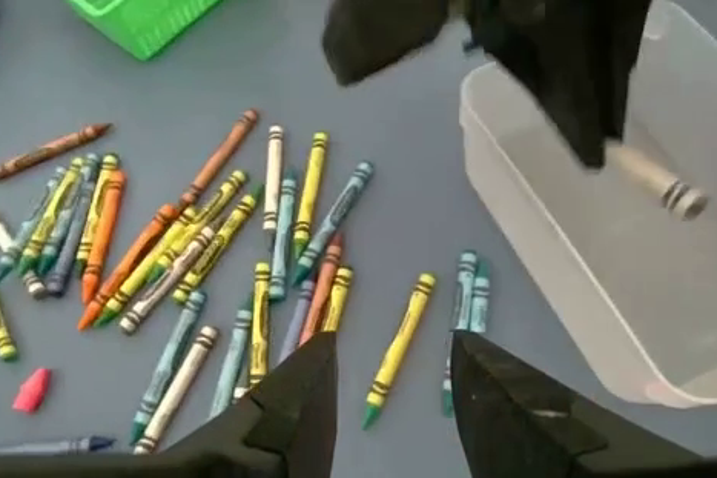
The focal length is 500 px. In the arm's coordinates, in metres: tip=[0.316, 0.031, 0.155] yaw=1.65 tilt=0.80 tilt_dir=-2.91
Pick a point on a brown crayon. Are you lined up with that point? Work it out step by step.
Brown crayon: at (8, 168)
Where the gripper would land, going straight down: (417, 439)
Gap right in the image: about -0.275 m
Gap up in the image: about 0.180 m
Image right, in the arm's axes = (cos(yaw), sin(yaw)) = (cos(1.65), sin(1.65)) = (-0.079, 0.997)
Image up, in the arm's axes = (-sin(yaw), cos(yaw)) = (-0.997, -0.079)
Move = gap right * image right + gap up * image up = -0.275 * (-0.079, 0.997) + 0.180 * (-0.997, -0.079) = (-0.158, -0.288) m
Goal = tip + move = (0.316, 0.031) + (-0.158, -0.288) = (0.158, -0.257) m
Length of the move = sqrt((-0.158)^2 + (-0.288)^2) = 0.328 m
Lined up (within 0.02 m)? 0.328 >= 0.02, so no
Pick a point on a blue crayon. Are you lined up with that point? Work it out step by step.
Blue crayon: at (360, 177)
Where the gripper would land, going straight down: (417, 439)
Gap right in the image: about -0.028 m
Gap up in the image: about 0.154 m
Image right, in the arm's axes = (cos(yaw), sin(yaw)) = (cos(1.65), sin(1.65)) = (-0.079, 0.997)
Image up, in the arm's axes = (-sin(yaw), cos(yaw)) = (-0.997, -0.079)
Move = gap right * image right + gap up * image up = -0.028 * (-0.079, 0.997) + 0.154 * (-0.997, -0.079) = (-0.151, -0.040) m
Goal = tip + move = (0.316, 0.031) + (-0.151, -0.040) = (0.165, -0.009) m
Length of the move = sqrt((-0.151)^2 + (-0.040)^2) = 0.156 m
Lined up (within 0.02 m)? 0.156 >= 0.02, so no
